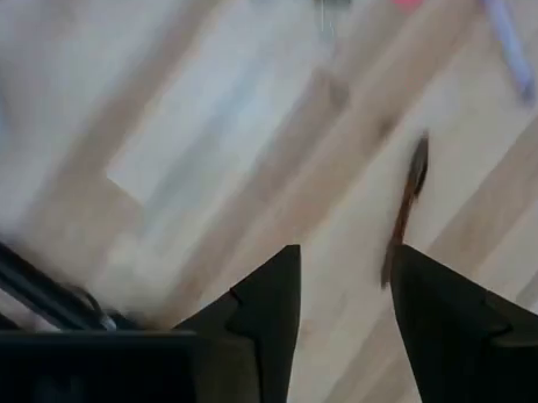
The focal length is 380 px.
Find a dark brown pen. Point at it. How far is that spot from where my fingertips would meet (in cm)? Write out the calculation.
Where the fingertips would meet: pixel (348, 263), depth: about 11.0 cm
Dark brown pen: pixel (418, 165), depth: about 32.3 cm
Ahead = object depth - fingertip depth = 32.3 - 11.0 = 21.3 cm
Right of the fingertips: about 8.0 cm
Down from the fingertips: about -4.6 cm
Distance = sqrt(ahead^2 + right^2 + down^2) = sqrt(21.3^2 + 8.0^2 + (-4.6)^2) = 23.2 cm
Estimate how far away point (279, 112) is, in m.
0.317
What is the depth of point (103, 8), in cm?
30.6
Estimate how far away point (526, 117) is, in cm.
32.0
